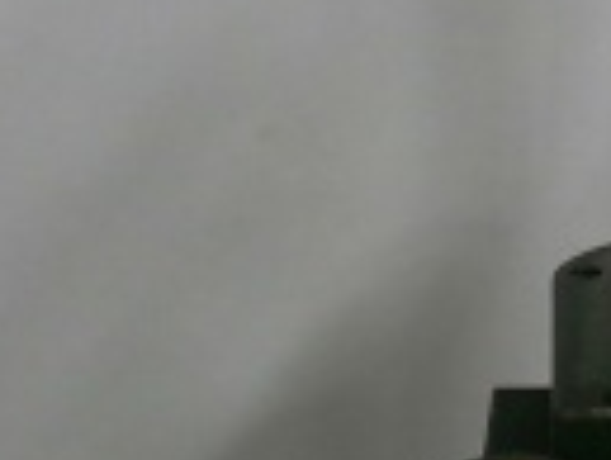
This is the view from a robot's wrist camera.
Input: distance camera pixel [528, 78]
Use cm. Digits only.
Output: 14
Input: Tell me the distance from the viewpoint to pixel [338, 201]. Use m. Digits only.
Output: 0.14
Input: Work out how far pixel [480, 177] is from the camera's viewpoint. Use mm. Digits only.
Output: 140
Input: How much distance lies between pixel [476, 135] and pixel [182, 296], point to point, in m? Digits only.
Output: 0.04
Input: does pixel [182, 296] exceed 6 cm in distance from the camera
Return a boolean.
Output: True
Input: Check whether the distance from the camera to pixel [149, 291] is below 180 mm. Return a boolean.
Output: True
